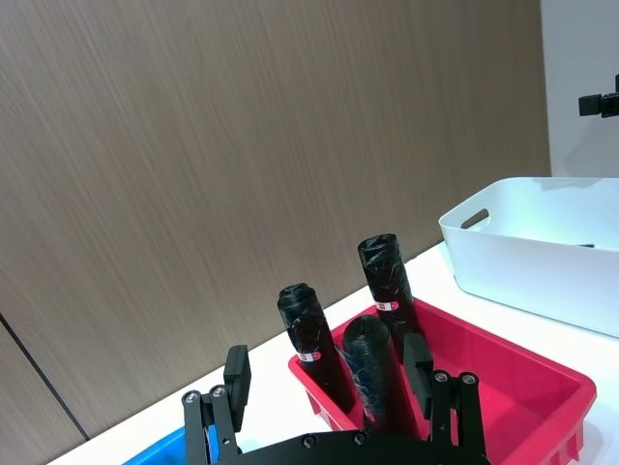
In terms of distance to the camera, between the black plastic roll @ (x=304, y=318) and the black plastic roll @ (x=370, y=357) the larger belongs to the black plastic roll @ (x=304, y=318).
